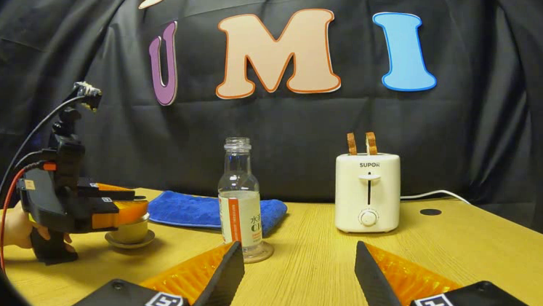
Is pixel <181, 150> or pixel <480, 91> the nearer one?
pixel <480, 91>
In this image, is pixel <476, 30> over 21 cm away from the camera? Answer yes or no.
yes
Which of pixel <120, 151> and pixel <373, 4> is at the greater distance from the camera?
pixel <120, 151>
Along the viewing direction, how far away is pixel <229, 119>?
about 72 cm
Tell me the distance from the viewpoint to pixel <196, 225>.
about 45 cm
